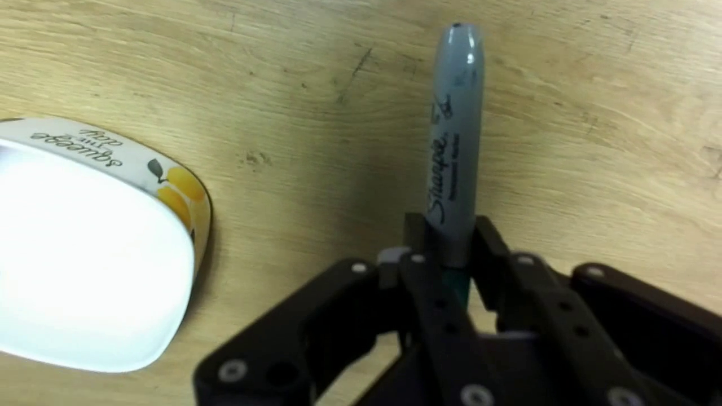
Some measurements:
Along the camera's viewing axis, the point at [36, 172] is 30.6 cm out.
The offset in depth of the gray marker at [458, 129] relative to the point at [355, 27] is -12.8 cm.
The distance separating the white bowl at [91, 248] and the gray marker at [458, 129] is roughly 32.7 cm.
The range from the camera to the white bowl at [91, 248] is 33.7 cm.
